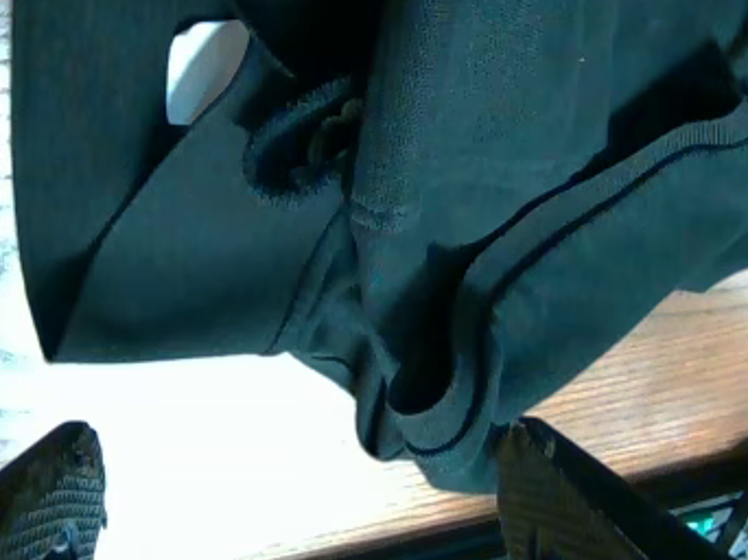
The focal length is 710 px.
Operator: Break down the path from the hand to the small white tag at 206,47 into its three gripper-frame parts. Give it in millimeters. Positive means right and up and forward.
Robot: [-25, +27, +116]
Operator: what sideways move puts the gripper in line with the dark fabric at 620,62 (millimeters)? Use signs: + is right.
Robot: +101
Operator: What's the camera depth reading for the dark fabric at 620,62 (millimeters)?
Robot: 225
